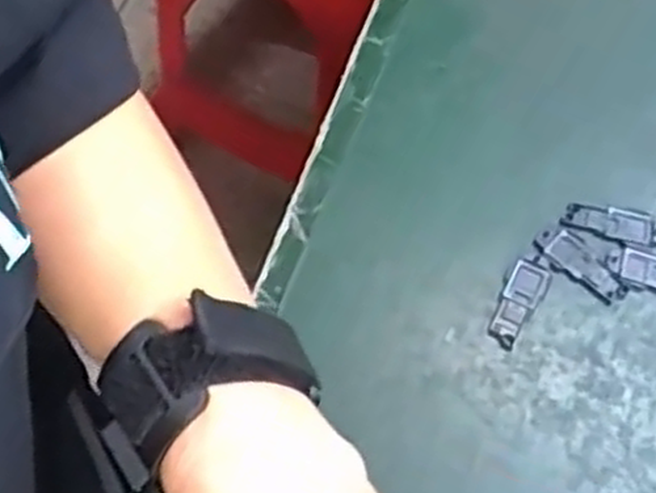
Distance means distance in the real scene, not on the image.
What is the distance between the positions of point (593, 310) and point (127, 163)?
0.612 ft

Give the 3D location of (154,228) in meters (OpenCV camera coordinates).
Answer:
(-0.056, -0.006, 0.299)

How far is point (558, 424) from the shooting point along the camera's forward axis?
344mm

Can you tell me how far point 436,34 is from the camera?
418 mm

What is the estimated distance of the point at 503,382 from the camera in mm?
350

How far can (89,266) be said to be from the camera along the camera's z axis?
0.943 feet

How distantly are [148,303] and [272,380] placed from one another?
4.4cm

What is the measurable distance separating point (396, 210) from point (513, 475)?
0.424 ft

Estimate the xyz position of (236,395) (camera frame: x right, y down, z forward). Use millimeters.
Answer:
(-26, 42, 274)

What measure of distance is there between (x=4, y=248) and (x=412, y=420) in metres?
0.166

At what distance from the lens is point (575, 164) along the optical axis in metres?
0.387

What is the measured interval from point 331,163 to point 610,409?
0.146 m

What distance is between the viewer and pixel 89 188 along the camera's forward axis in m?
0.290

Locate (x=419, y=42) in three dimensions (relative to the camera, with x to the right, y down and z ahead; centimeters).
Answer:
(4.2, -9.4, 41.7)

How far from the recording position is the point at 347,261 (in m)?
0.439

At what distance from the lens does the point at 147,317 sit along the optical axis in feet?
0.937

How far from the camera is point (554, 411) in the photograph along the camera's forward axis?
34.6cm
